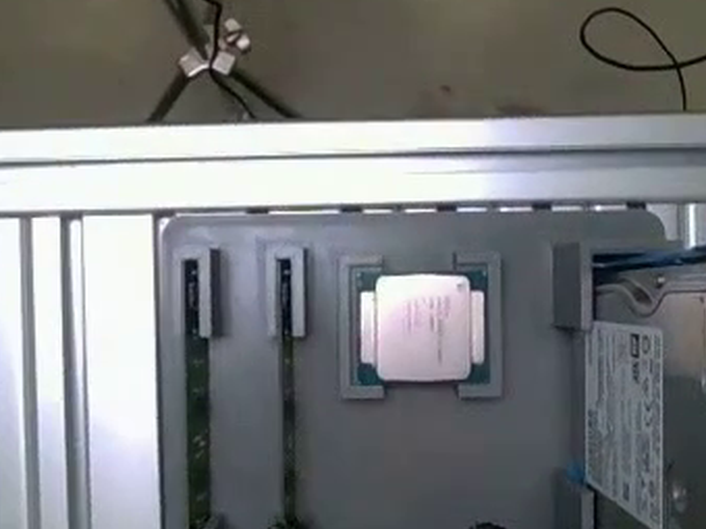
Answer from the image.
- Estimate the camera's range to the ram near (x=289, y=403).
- 33.0 centimetres.
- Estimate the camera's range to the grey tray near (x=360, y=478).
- 33.1 centimetres.
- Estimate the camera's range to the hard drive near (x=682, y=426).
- 22.7 centimetres.
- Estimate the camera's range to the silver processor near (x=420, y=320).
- 32.2 centimetres.
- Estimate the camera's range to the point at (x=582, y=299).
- 30.2 centimetres.
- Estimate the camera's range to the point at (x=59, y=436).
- 33.5 centimetres.
